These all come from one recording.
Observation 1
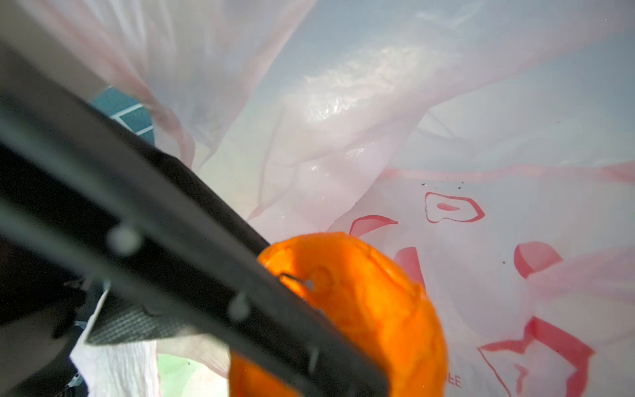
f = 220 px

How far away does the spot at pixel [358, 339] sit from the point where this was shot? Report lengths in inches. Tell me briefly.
3.0 in or so.
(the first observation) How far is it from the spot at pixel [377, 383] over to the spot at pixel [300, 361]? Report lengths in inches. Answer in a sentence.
They're about 0.9 in apart.
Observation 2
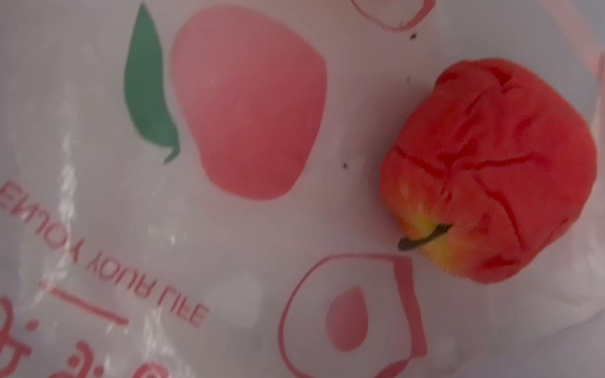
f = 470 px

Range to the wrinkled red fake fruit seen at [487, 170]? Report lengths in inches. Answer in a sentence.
I'd say 5.7 in.
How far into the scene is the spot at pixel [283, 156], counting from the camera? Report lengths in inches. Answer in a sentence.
That's 6.4 in.
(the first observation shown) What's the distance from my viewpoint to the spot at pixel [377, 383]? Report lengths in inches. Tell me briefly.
Maybe 2.6 in.
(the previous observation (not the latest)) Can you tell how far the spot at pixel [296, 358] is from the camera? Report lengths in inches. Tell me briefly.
Roughly 2.4 in from the viewpoint.
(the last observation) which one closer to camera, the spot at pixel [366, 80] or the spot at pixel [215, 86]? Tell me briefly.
The spot at pixel [215, 86].
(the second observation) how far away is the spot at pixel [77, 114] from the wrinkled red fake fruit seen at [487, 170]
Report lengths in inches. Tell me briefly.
Straight line: 4.8 in.
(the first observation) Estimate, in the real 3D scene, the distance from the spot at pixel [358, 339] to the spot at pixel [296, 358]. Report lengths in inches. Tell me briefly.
Straight line: 1.0 in.
